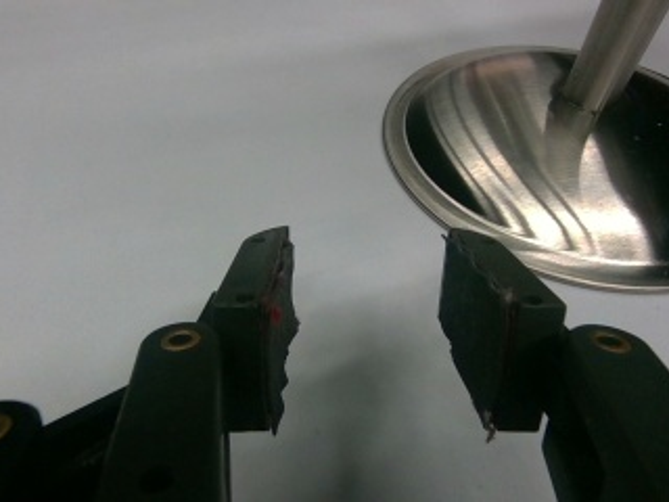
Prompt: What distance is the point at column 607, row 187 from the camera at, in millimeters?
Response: 162

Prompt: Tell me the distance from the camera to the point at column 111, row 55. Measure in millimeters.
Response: 233

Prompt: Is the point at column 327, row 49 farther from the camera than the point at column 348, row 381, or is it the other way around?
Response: point at column 327, row 49

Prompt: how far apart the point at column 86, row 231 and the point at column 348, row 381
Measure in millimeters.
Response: 105

